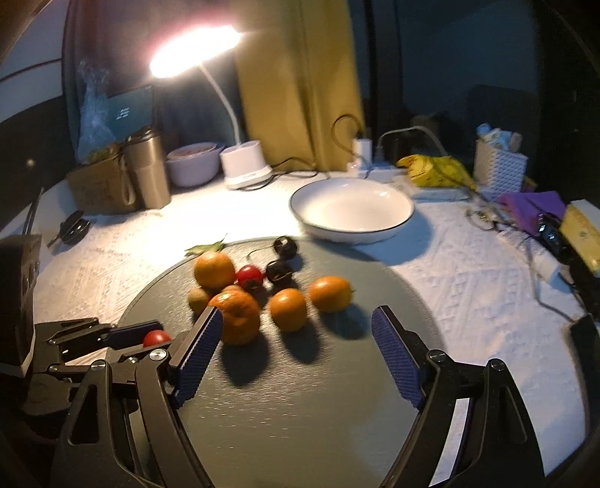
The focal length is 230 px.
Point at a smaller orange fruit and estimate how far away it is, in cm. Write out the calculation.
Position in the image: (288, 304)
Endpoints: (281, 290), (296, 330)
Apparent size = sqrt((296 - 281)^2 + (330 - 290)^2) = 43 px
Real size: about 3.4 cm
Depth = focal length * real size / apparent size = 230 * 3.4 / 43 = 18.2 cm
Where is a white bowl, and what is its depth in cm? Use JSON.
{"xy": [353, 210], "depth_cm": 33.9}
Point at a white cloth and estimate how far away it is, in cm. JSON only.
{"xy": [471, 282], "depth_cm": 20.4}
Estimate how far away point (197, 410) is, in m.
0.127
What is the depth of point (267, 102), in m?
0.419
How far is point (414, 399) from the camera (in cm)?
6.1
